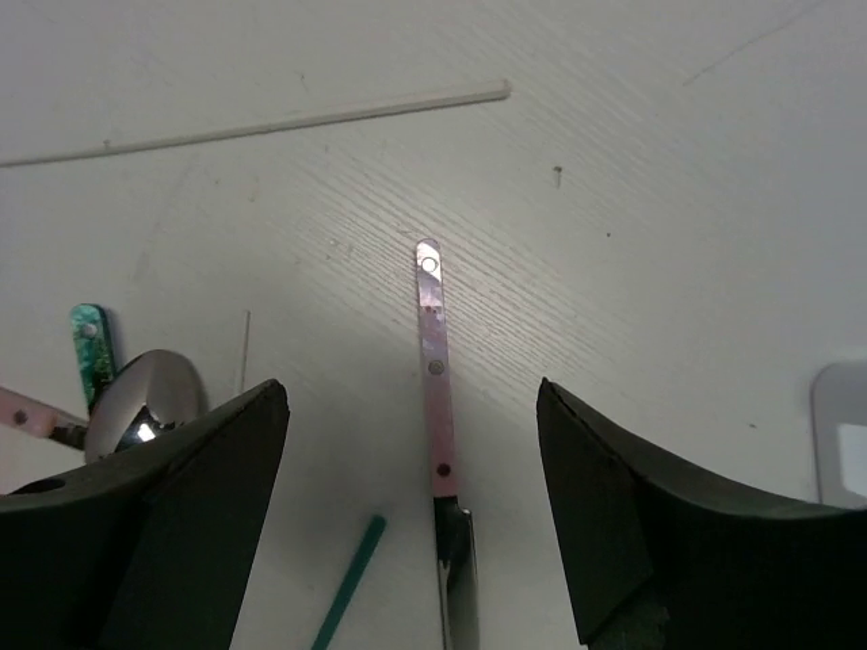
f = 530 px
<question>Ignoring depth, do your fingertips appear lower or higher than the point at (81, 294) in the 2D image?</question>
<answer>lower</answer>
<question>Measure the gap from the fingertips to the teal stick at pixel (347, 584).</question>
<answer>137 mm</answer>
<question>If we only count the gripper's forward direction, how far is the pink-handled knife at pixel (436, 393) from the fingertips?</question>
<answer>50 mm</answer>
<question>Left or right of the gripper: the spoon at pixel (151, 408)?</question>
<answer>left</answer>
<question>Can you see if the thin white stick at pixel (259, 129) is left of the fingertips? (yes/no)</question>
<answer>yes</answer>
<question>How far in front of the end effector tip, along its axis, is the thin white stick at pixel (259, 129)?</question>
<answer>135 mm</answer>
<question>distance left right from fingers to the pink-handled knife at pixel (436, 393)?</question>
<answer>right: 7 mm</answer>
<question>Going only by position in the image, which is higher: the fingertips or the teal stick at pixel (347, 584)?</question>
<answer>the fingertips</answer>
